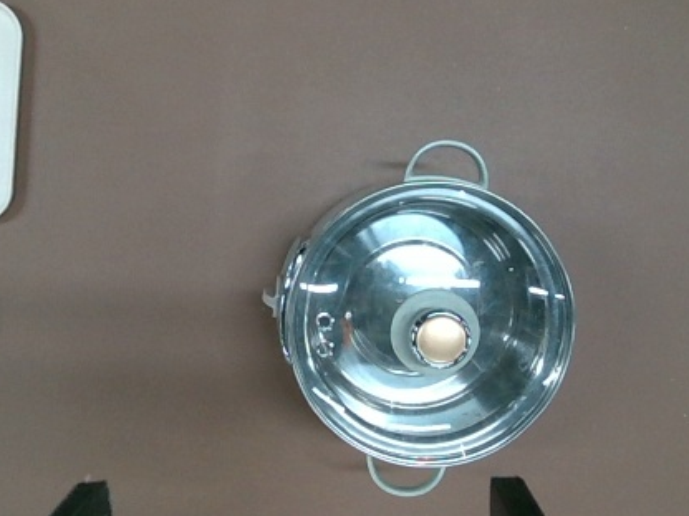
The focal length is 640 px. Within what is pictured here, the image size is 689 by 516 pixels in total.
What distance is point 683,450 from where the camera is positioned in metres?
0.684

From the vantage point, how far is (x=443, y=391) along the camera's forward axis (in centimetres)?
61.5

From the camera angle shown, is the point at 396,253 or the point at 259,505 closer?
the point at 396,253

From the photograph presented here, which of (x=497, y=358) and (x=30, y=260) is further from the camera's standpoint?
(x=30, y=260)

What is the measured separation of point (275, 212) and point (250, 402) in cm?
19.9

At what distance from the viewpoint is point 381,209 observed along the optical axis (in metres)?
0.560

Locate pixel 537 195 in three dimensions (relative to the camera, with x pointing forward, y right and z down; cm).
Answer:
(66.2, 19.9, -6.4)

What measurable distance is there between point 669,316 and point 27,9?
0.732m

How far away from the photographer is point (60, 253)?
2.138 ft

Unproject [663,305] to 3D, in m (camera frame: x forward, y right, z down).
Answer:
(0.673, 0.336, 0.050)

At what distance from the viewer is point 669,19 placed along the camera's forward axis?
655 mm

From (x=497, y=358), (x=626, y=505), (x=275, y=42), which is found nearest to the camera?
(x=497, y=358)

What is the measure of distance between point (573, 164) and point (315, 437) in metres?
0.391

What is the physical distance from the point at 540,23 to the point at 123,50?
1.390 feet

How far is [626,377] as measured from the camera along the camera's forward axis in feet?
2.222

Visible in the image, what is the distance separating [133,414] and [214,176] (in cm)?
26.1

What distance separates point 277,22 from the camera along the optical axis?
644 millimetres

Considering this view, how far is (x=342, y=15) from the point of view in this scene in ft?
2.116

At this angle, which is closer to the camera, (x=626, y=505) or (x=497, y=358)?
(x=497, y=358)

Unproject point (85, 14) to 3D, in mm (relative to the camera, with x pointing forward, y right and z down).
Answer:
(637, -259, -245)

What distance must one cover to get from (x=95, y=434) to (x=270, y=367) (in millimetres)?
196

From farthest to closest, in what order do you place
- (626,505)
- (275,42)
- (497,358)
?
1. (626,505)
2. (275,42)
3. (497,358)

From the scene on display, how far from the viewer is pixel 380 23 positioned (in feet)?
2.122
